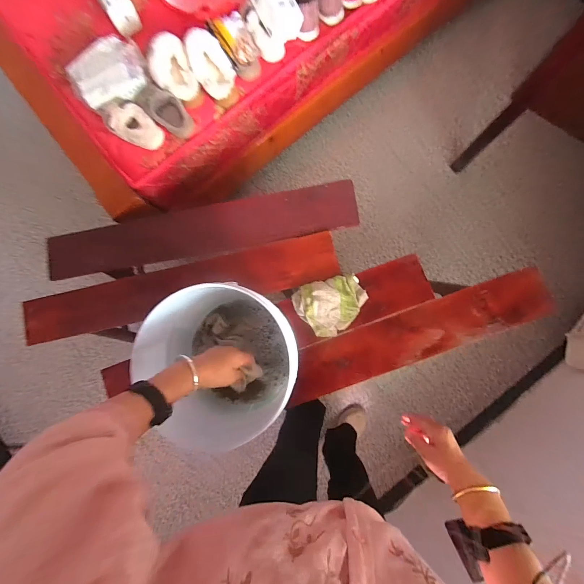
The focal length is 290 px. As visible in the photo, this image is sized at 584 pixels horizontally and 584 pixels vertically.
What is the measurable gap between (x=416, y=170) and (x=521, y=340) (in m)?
0.918

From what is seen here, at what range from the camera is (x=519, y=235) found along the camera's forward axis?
4.463 ft

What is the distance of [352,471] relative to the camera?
1.217 m

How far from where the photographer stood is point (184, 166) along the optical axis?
100.7 centimetres

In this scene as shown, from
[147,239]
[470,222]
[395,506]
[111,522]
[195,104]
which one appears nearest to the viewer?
[111,522]

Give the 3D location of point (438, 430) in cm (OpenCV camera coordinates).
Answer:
(24.3, 22.9, 47.8)

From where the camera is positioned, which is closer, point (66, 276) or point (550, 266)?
point (66, 276)

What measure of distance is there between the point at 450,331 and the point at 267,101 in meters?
0.989

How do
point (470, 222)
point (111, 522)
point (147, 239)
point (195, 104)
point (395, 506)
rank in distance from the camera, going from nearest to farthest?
point (111, 522)
point (195, 104)
point (147, 239)
point (395, 506)
point (470, 222)

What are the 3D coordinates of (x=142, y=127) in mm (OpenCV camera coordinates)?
(-466, -513, 903)

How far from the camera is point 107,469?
0.289 m

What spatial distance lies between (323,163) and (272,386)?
3.801ft

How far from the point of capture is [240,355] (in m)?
0.518

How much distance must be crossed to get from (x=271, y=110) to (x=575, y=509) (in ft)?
5.696

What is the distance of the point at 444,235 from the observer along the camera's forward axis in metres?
1.376

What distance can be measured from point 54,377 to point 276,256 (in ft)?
4.634

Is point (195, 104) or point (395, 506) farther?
point (395, 506)

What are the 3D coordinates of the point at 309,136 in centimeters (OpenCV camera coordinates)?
(8.6, -78.0, 144.9)

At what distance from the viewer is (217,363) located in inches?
18.86

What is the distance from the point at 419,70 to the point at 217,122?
44.99 inches

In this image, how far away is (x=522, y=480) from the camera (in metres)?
1.110

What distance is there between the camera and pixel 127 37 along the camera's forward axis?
100.6 centimetres

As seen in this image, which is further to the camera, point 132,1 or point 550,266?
point 550,266
